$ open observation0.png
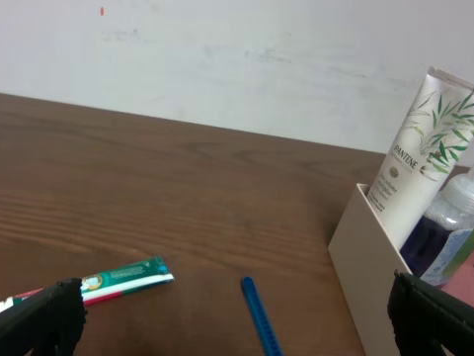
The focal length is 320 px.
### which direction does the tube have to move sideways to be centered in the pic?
left

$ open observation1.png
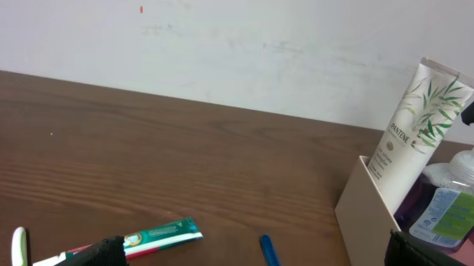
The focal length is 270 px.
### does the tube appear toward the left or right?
right

